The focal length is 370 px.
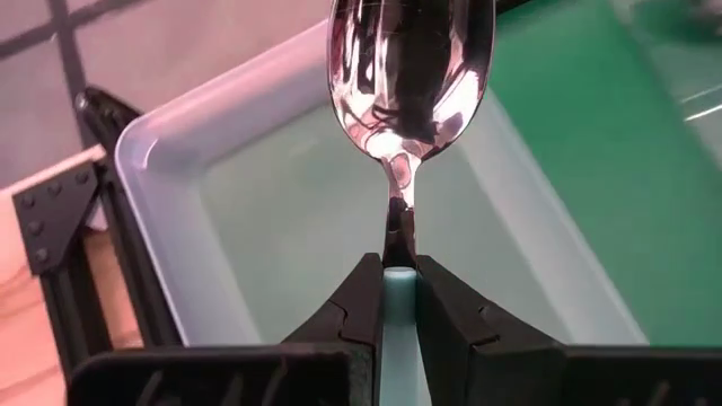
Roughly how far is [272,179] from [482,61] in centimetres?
17.7

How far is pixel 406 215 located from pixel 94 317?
0.247m

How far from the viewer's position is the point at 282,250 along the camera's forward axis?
0.235 metres

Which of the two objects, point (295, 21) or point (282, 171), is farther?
point (295, 21)

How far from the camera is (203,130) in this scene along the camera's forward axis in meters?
0.220

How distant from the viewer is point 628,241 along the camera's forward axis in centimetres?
22.0

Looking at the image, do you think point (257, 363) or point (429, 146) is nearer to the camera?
point (257, 363)

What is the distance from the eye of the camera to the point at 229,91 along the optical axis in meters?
0.203

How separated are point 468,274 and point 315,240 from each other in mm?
98

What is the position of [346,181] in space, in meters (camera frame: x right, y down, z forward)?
(-0.011, -0.017, 0.240)

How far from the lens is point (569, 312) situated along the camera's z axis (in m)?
0.216

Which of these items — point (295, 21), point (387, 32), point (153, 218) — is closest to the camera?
point (387, 32)

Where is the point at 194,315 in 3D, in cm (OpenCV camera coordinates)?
(-9.8, 6.3, 21.0)

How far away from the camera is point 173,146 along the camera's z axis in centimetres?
21.8

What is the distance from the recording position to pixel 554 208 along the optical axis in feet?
0.741

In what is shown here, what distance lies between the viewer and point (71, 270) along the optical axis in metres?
0.236

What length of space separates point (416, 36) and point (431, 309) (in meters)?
0.067
